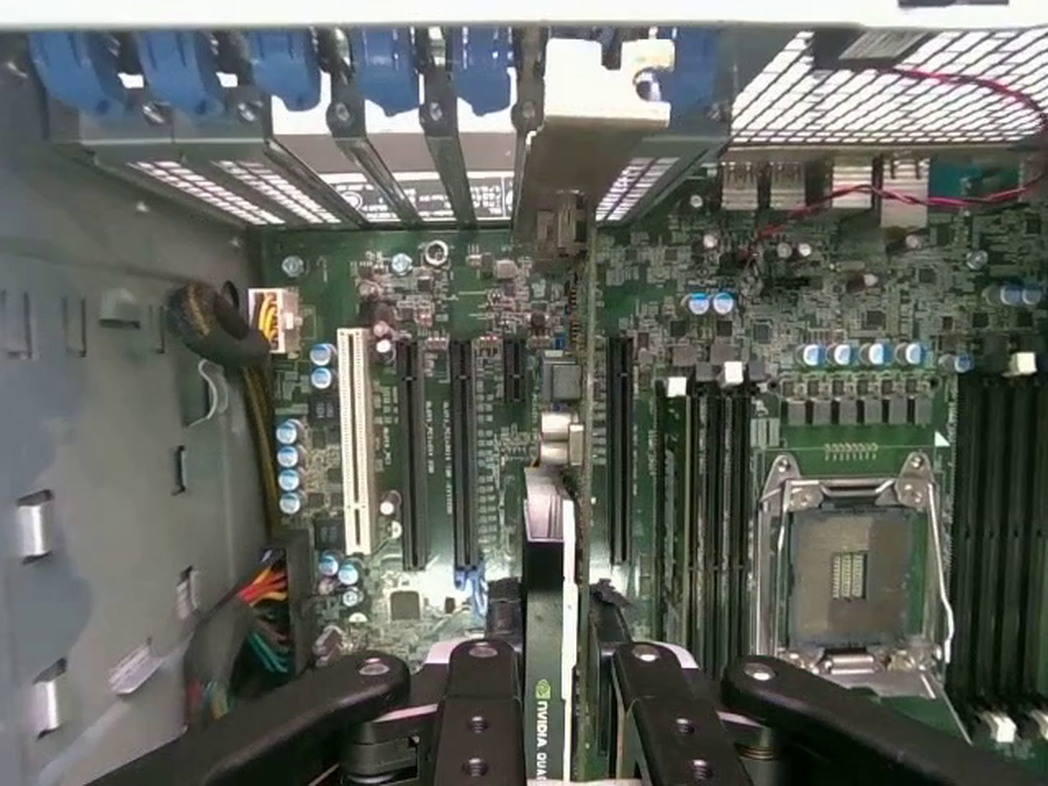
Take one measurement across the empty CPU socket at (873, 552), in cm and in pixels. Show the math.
Actual span: about 7.4 cm
Edges: (760, 554), (937, 552)
Span in the image = sqrt((937 - 760)^2 + (554 - 552)^2) = 177 px
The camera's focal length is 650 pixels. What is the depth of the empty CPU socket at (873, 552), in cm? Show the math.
Distance from the camera = focal length * actual span / span in the image = 650 * 7.4 / 177 = 27.2 cm
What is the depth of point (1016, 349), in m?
0.26
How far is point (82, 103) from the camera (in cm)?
13.2
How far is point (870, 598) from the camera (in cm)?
26.4
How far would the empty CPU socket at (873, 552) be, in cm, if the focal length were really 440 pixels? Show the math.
Distance from the camera = focal length * actual span / span in the image = 440 * 7.4 / 177 = 18.4 cm
